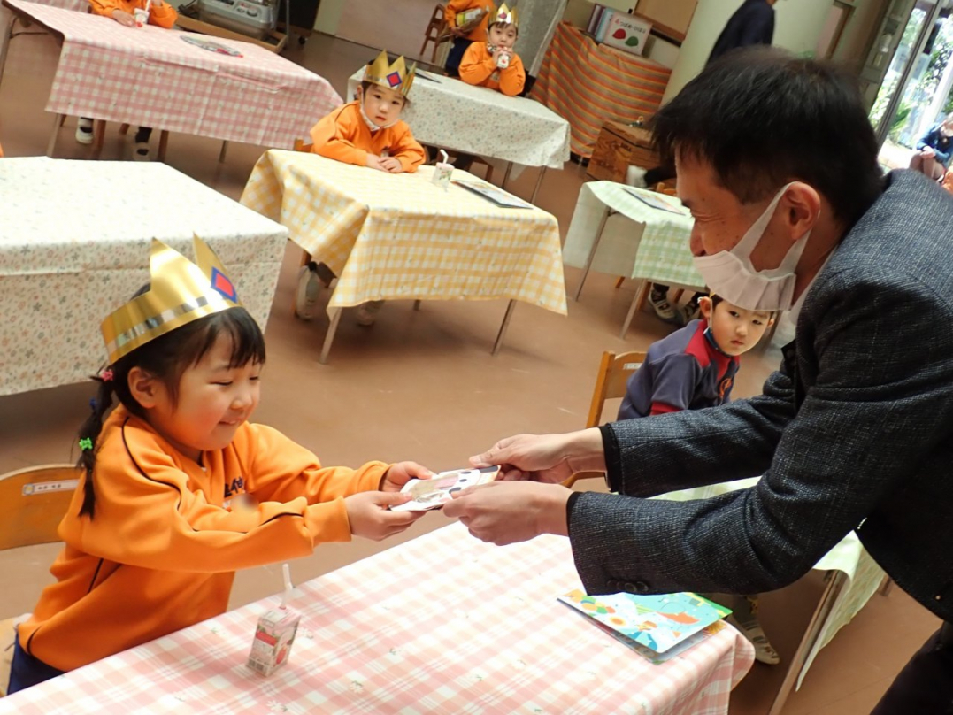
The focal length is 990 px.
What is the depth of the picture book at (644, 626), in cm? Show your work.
Opposite edges: (568, 606), (730, 610)
Physical size ≈ 27.0 cm
Size in the image = √((730 - 568)² + (610 - 606)²) = 162 px
Distance from the camera = focal length · physical size / size in the image = 990 · 27.0 / 162 = 165.0 cm
